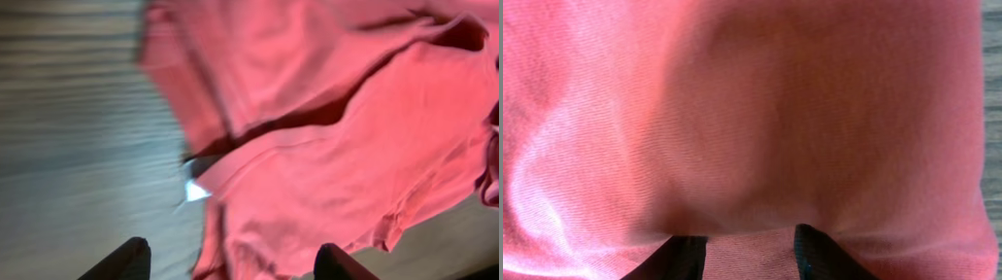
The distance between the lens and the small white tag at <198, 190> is 21 cm.
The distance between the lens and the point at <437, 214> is 35 cm.
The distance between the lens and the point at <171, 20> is 15 cm.
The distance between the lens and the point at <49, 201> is 17 cm.
